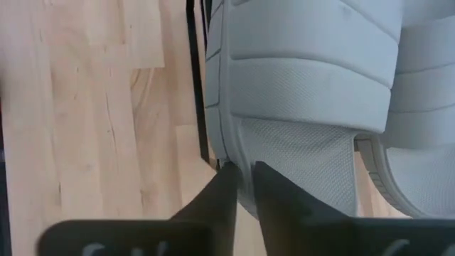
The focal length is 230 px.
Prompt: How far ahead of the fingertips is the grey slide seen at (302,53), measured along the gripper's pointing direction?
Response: 0.3 inches forward.

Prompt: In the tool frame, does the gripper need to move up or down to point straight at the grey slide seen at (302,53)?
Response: The gripper should go up.

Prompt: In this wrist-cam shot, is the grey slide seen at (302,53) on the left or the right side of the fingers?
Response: Easy: right.

